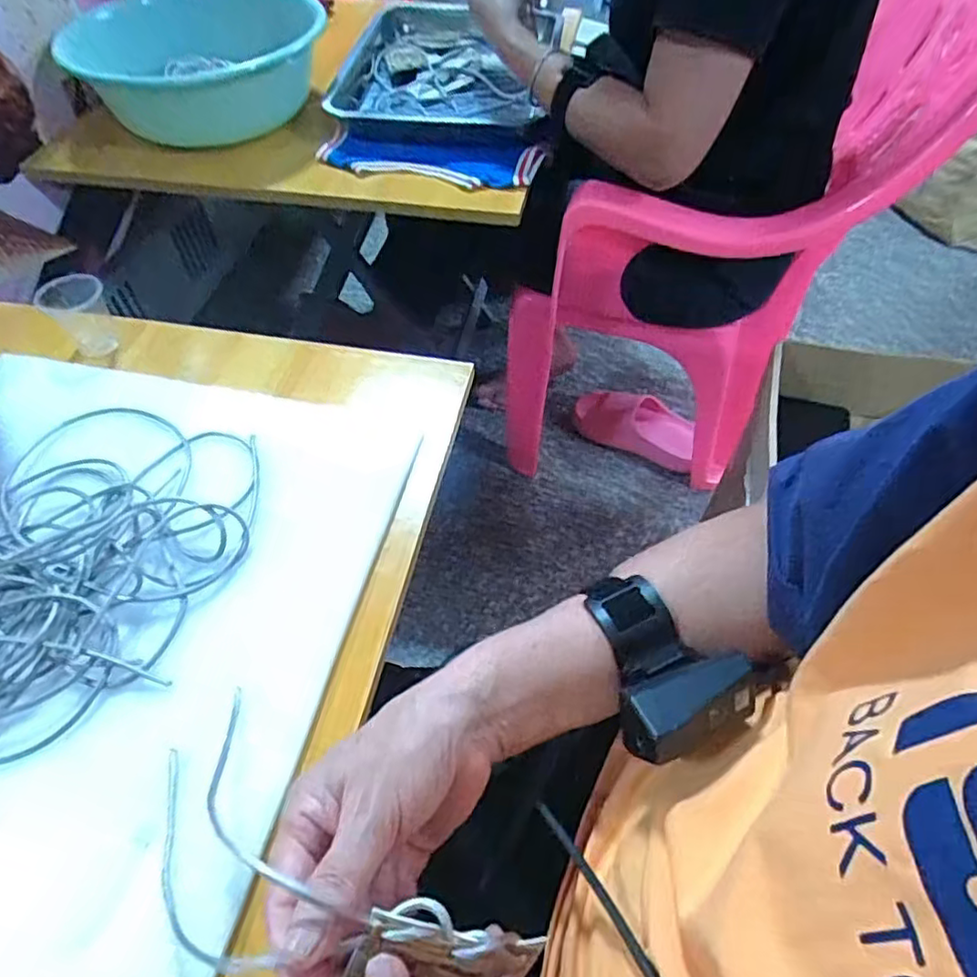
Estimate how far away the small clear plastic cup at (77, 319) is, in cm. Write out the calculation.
Edges: (47, 281), (115, 351)
Physical span ≈ 8.6 cm
Span in pixels = √((115 - 47)² + (351 - 281)²) = 98 px
Focal length ≈ 640 px
Depth = focal length · physical span / span in pixels = 640 · 8.6 / 98 = 56.2 cm
